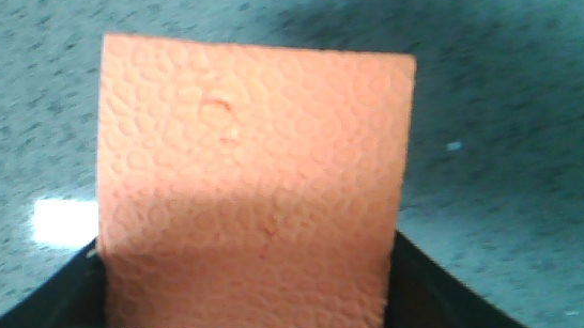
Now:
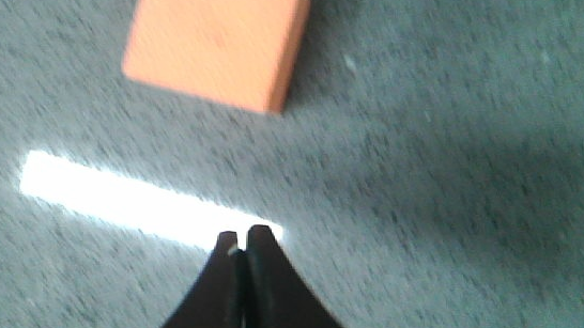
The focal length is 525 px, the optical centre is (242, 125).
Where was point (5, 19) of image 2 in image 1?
out of view
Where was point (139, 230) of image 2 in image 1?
out of view
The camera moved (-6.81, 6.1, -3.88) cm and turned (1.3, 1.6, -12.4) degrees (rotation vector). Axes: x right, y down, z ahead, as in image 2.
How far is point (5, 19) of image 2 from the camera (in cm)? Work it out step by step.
In image 1: out of view, so can't triangulate
Depth ~ 28.3 cm
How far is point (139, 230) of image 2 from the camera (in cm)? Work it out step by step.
In image 1: out of view, so can't triangulate
Depth ~ 27.1 cm
